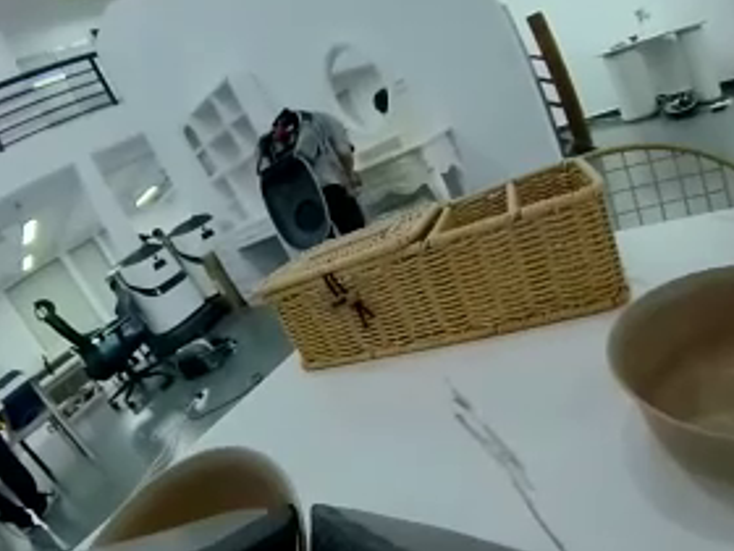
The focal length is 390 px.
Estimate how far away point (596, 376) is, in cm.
20.4
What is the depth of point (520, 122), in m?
2.038
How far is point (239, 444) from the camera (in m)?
0.340
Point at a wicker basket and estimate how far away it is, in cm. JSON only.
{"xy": [522, 253], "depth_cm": 26.3}
